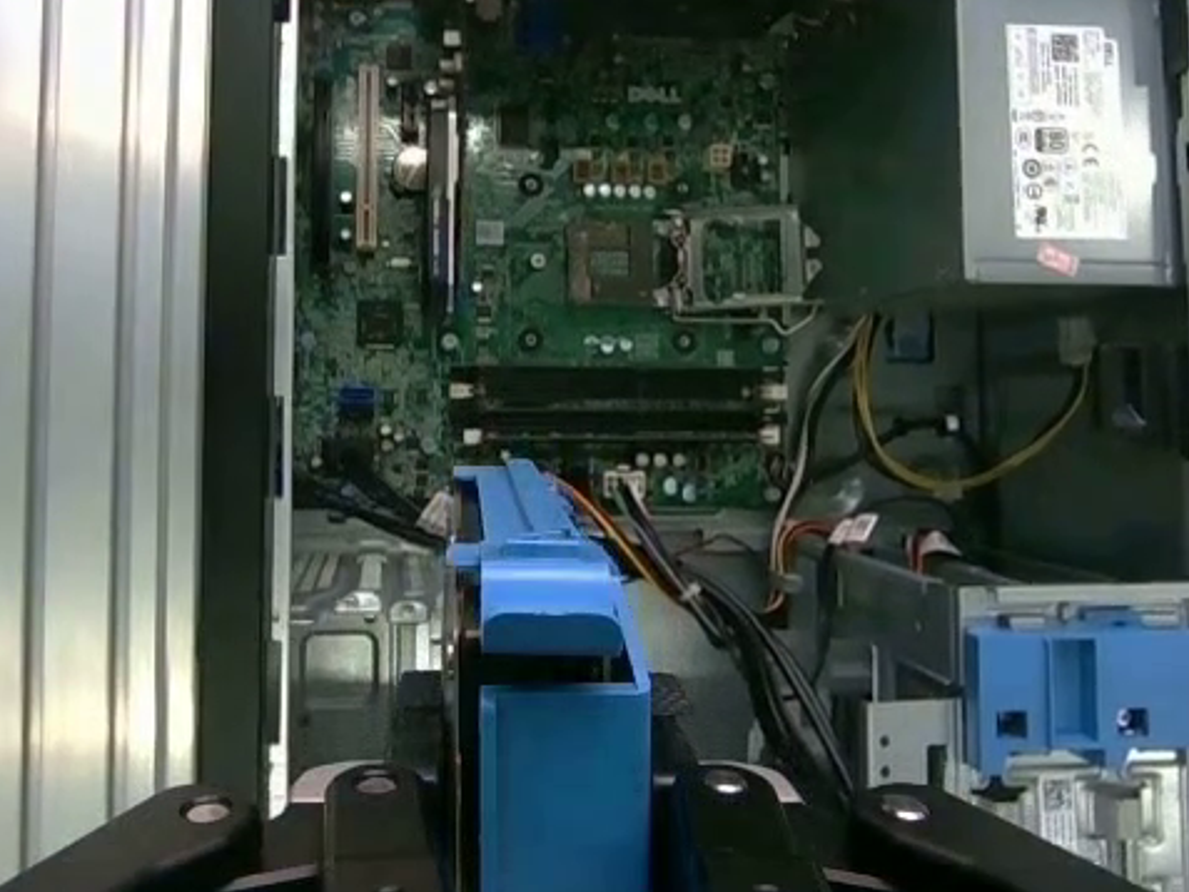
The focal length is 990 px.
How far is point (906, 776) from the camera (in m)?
0.33
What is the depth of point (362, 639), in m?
0.47
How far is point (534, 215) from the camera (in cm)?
47.7
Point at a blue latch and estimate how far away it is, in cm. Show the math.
Position in the image: (1103, 686)
Edge pixels: (1079, 619), (1090, 761)
Size in the image = sqrt((1090 - 1079)^2 + (761 - 619)^2) = 142 px
True size ≈ 4.7 cm
Depth = focal length * true size / size in the image = 990 * 4.7 / 142 = 32.8 cm
